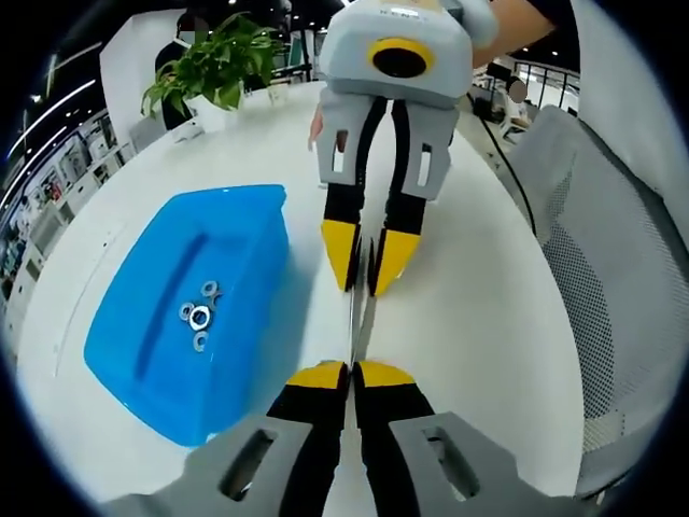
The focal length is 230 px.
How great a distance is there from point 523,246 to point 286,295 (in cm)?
23.1

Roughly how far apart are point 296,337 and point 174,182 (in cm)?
36.8

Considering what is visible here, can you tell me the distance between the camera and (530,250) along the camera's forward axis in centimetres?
18.0

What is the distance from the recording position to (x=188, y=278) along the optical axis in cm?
16.3

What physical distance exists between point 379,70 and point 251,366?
0.171 m

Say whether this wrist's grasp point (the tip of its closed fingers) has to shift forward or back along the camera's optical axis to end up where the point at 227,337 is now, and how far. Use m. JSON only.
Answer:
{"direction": "back", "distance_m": 0.023}

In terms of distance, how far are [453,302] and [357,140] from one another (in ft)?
0.412

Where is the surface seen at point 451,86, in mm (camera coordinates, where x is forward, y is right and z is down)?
(79, 51, -85)

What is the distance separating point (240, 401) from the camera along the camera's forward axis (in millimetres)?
99

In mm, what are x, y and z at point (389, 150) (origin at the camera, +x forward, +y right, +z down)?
(318, 63, -170)

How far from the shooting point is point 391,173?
267mm

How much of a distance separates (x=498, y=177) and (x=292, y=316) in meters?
0.360

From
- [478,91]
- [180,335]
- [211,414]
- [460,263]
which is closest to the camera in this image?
[211,414]

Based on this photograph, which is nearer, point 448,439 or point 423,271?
point 448,439

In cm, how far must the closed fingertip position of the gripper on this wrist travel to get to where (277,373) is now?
4.7

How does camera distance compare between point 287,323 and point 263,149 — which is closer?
point 287,323

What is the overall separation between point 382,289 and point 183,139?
765 mm

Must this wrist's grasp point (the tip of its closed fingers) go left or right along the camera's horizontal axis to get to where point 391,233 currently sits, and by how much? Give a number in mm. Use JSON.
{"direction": "right", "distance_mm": 21}

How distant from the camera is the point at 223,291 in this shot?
0.507ft

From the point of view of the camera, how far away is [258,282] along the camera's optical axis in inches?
5.10

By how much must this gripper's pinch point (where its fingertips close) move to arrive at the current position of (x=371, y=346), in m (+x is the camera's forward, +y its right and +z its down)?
(0.016, 0.011, -0.006)

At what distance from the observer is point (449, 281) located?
0.161 metres

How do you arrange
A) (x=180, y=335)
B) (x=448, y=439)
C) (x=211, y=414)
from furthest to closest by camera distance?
(x=180, y=335)
(x=211, y=414)
(x=448, y=439)

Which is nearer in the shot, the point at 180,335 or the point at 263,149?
the point at 180,335

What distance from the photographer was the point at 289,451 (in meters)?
0.041

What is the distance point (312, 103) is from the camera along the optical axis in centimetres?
60.8

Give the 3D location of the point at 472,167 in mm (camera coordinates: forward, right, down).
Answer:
(292, 190, -143)
